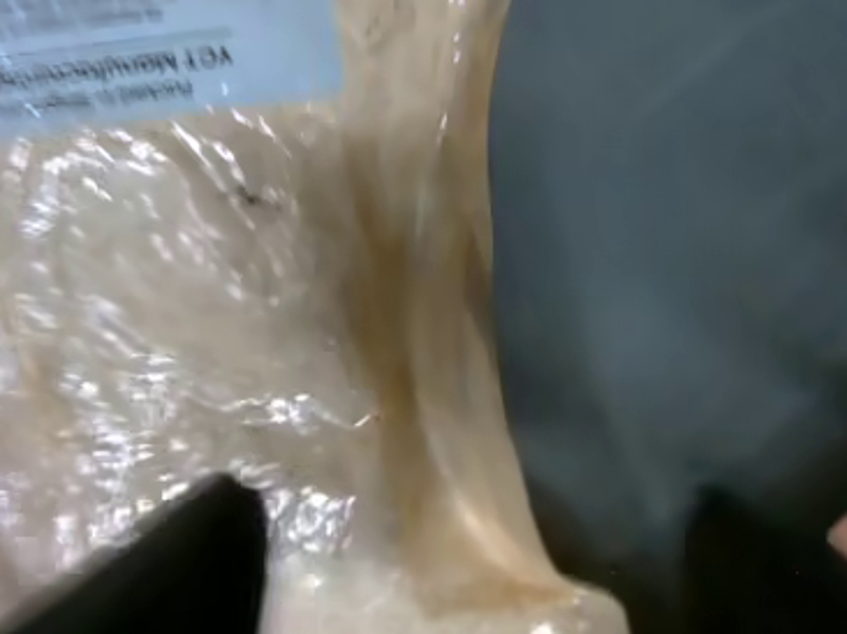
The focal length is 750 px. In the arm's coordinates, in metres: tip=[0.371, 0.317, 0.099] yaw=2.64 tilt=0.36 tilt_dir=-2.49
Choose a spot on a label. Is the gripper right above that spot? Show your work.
Label: at (116, 3)
Going straight down, the gripper lands at: (413, 368)
Gap right in the picture ~ -0.060 m
Gap up in the picture ~ 0.076 m
Picture right, in the arm's axes = (cos(yaw), sin(yaw)) = (cos(2.64), sin(2.64)) = (-0.877, 0.481)
Picture up, in the arm's axes = (-sin(yaw), cos(yaw)) = (-0.481, -0.877)
Move = gap right * picture right + gap up * picture up = -0.060 * (-0.877, 0.481) + 0.076 * (-0.481, -0.877) = (0.016, -0.096) m
Goal = tip + move = (0.371, 0.317) + (0.016, -0.096) = (0.387, 0.221) m
Distance to move = sqrt(0.016**2 + (-0.096)**2) = 0.097 m
Lined up (within 0.02 m)? 0.097 >= 0.02, so no
